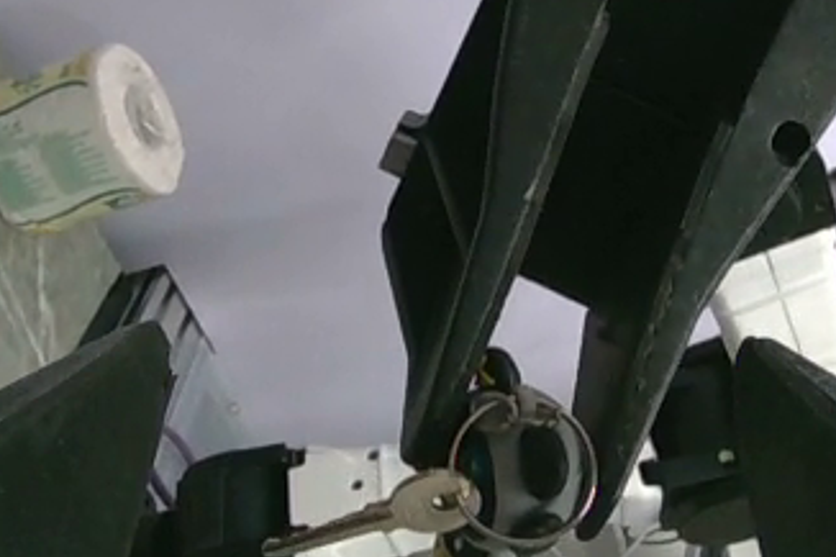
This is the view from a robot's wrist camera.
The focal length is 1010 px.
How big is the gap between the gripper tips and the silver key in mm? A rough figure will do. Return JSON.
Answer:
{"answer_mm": 31}
